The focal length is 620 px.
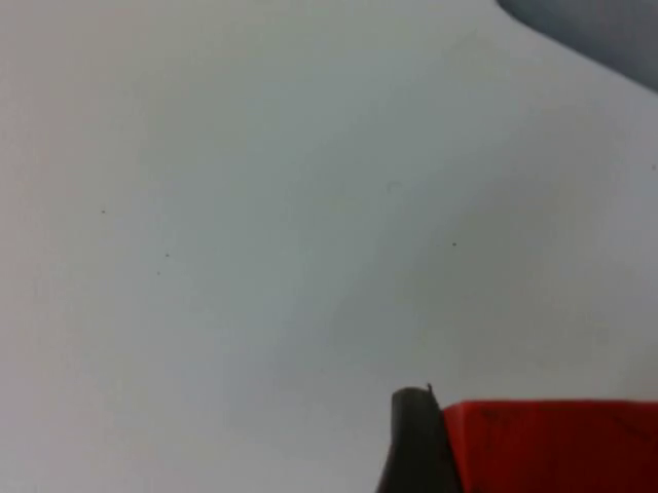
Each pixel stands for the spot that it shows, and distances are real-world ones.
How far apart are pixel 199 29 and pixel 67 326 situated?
137 mm

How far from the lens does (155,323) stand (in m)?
0.24

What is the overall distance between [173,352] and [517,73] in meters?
0.18

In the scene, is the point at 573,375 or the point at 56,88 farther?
the point at 56,88

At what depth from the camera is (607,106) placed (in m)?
0.25

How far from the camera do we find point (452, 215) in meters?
0.24

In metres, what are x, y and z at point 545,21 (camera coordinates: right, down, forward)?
(0.094, -0.105, 0.273)

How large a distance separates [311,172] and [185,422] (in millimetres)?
108

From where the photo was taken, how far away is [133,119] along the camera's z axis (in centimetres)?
26.3

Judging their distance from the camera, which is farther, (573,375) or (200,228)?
(200,228)

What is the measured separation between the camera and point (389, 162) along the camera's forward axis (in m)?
0.25

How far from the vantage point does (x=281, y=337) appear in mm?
235

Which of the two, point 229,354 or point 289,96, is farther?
point 289,96

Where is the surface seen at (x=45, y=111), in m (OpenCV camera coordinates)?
(-0.119, -0.064, 0.266)

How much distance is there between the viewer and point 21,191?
0.841 feet

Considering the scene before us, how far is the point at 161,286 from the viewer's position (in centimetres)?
24.3

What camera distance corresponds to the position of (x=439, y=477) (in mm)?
85

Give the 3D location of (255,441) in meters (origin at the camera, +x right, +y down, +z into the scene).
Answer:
(-0.026, 0.064, 0.226)

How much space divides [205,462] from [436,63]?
0.18m

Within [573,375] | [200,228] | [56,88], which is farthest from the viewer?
[56,88]

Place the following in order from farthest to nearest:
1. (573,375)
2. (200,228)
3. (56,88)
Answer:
(56,88) → (200,228) → (573,375)

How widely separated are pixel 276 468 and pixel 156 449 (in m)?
0.04

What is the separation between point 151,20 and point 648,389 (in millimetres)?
249
